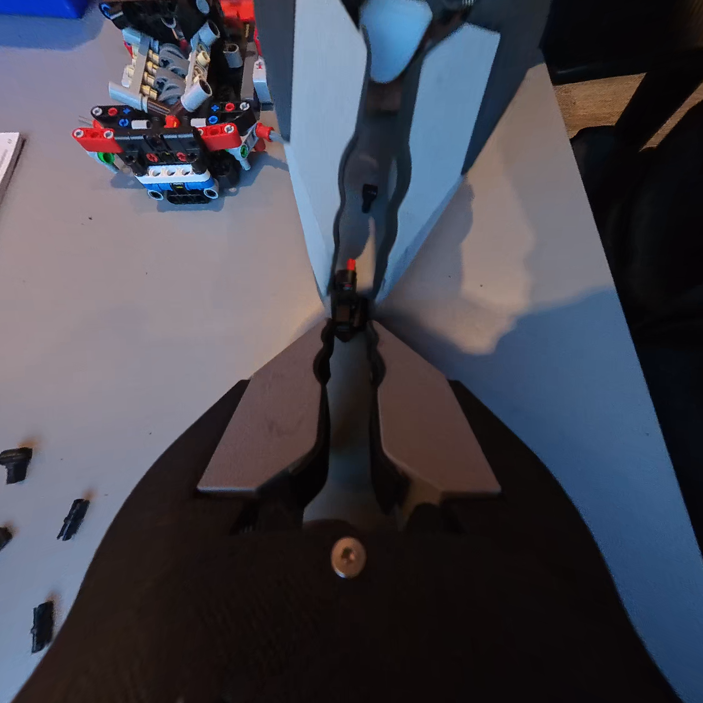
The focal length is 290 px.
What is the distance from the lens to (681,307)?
6.20 inches

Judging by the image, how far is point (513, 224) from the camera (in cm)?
16.7

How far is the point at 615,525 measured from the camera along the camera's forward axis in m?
0.130

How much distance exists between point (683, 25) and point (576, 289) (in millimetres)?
272

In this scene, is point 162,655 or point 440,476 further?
point 440,476

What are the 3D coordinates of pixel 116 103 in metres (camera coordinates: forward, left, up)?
(0.196, 0.156, 0.165)

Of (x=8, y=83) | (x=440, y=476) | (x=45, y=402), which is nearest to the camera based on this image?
(x=440, y=476)

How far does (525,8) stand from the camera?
0.308ft

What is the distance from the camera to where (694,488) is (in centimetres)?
16.2

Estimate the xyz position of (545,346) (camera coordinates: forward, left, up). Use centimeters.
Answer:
(15.0, -9.9, 0.3)

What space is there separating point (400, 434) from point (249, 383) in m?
0.050

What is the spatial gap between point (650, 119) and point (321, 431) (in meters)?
0.507

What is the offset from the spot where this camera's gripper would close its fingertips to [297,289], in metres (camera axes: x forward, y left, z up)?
(0.009, 0.030, 0.019)

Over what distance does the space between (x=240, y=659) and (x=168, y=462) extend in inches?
1.72

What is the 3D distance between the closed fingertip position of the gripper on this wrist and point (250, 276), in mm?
63

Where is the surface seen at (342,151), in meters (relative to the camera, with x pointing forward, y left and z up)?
(0.112, 0.003, 0.076)

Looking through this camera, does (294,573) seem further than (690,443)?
No

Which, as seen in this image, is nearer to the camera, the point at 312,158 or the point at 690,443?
the point at 312,158

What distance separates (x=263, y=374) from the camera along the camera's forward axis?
0.097m

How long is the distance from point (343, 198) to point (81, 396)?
0.162 metres

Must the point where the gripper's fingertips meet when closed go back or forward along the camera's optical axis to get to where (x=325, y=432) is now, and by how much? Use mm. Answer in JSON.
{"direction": "back", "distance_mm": 73}

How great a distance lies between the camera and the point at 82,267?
16.8 cm

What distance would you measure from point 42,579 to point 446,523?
18.3cm

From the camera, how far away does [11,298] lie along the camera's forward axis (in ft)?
0.538

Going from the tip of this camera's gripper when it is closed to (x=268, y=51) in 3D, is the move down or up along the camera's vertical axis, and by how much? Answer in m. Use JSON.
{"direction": "up", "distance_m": 0.084}

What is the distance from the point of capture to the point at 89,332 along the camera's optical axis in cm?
15.8

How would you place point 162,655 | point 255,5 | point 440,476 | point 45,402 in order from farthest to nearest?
point 45,402, point 255,5, point 440,476, point 162,655
